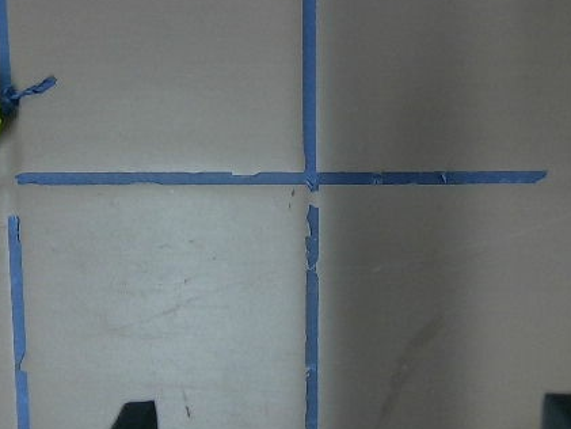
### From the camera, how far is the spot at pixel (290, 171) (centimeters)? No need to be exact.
approximately 50cm

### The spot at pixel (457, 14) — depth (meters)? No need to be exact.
approximately 0.48m

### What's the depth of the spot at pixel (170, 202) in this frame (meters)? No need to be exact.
approximately 0.51m

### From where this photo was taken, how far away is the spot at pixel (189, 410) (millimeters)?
approximately 532mm

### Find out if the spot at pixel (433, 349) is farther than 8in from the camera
yes

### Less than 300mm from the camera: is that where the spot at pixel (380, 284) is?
no

